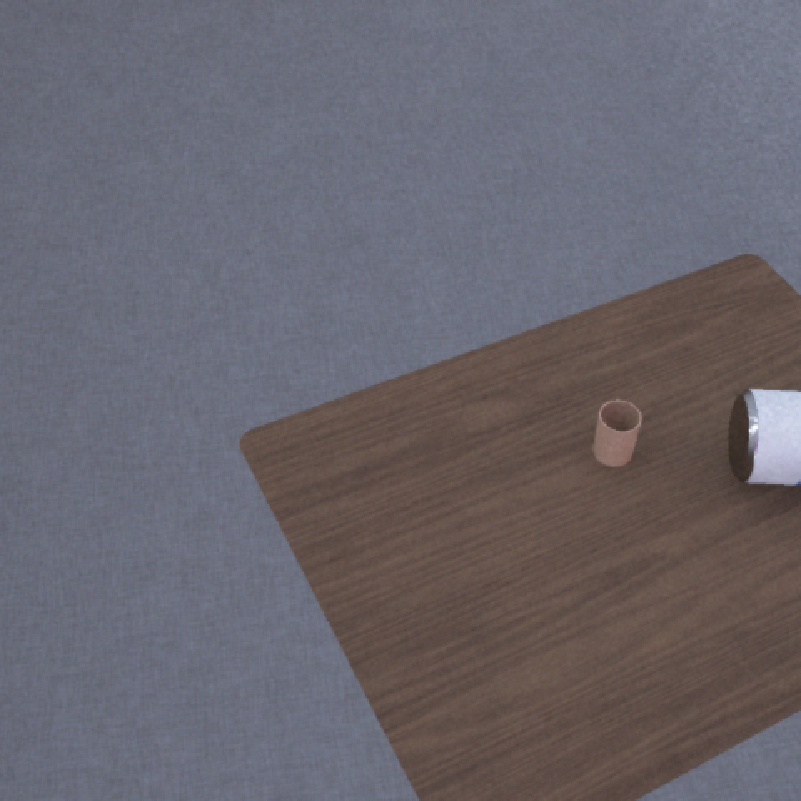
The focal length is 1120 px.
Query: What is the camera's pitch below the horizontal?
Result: 49 degrees
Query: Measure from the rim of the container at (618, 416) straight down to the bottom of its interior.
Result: 35 millimeters
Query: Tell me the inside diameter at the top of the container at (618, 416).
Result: 28 millimeters
